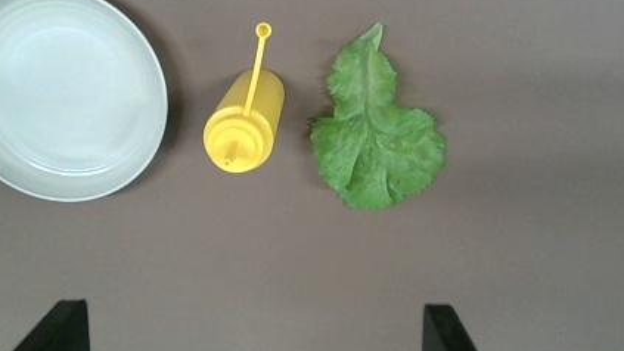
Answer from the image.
[request] Looking from the camera, on which side of the leaf located at (x=378, y=148) would you find the yellow squeeze bottle located at (x=241, y=129), left or right?
[reply] left
[request] If this photo were printed on thin paper and held up to a light, would the leaf located at (x=378, y=148) look to the right or left of the yellow squeeze bottle located at (x=241, y=129) when seen from the back?
[reply] left
